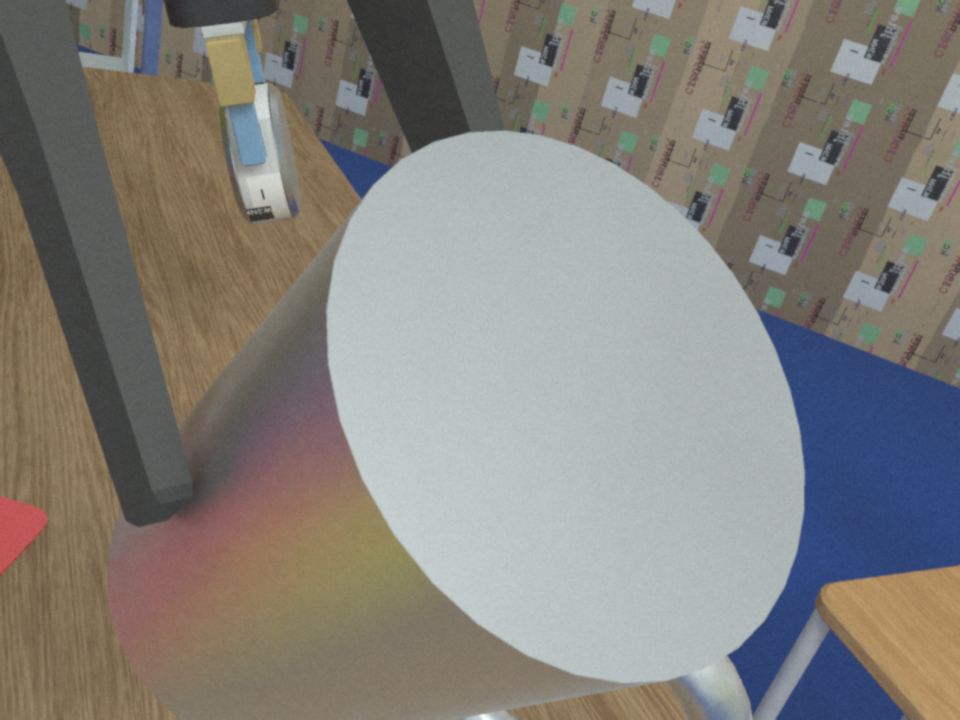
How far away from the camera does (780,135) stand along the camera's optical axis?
310.0 cm

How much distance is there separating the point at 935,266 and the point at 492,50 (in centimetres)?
168.2

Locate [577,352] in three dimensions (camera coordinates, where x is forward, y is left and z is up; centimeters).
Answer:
(12.0, -1.2, 0.1)

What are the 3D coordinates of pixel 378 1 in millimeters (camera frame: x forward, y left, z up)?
(214, 23, 82)

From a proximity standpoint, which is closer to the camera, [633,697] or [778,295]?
[633,697]

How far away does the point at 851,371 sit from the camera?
10.109 ft

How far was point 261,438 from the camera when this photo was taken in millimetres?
116

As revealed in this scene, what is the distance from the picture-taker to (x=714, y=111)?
3.149 metres

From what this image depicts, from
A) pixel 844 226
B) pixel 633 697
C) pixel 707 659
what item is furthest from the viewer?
pixel 844 226

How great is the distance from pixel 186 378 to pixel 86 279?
649 millimetres

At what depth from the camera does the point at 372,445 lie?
0.099 metres

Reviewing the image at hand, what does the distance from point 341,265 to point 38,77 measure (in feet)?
0.246

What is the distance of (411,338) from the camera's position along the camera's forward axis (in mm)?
107

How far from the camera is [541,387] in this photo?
0.374 ft

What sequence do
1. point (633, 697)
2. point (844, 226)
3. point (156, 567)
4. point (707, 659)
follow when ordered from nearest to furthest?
point (707, 659), point (156, 567), point (633, 697), point (844, 226)

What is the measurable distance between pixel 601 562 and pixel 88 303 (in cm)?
8.5

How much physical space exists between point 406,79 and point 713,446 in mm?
121

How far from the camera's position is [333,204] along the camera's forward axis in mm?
1155

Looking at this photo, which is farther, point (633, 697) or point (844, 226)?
point (844, 226)

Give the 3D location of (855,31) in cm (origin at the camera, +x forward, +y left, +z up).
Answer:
(290.3, -116.5, 101.9)

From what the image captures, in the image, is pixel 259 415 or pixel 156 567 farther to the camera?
pixel 156 567

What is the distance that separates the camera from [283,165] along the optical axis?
560 millimetres

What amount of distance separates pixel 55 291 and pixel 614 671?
107 millimetres
